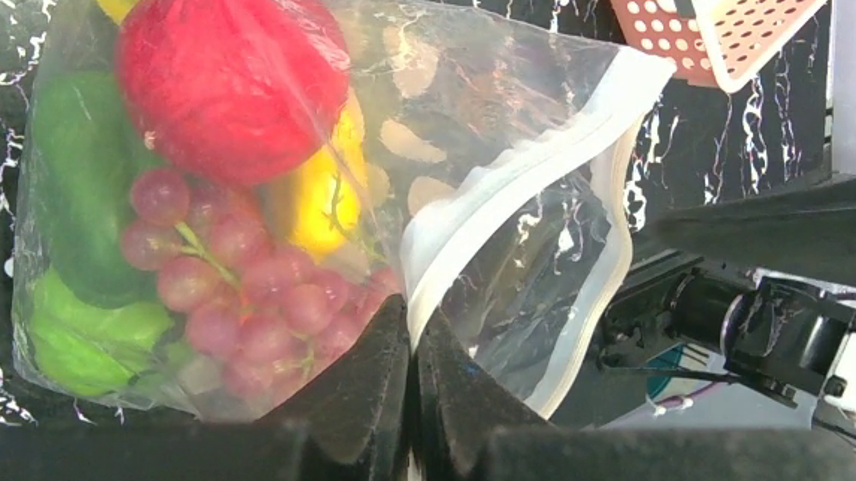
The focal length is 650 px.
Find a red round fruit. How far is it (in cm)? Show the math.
Pixel: (233, 60)
Endpoints: (141, 131), (329, 12)
Span in the image = √((329 − 141)² + (131 − 12)²) = 222 px
Real span ≈ 7.0 cm
Depth = focal length × real span ÷ span in the image = 650 × 7.0 ÷ 222 = 20.5 cm
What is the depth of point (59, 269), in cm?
23.5
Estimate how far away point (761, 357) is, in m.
0.467
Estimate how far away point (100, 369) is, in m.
0.258
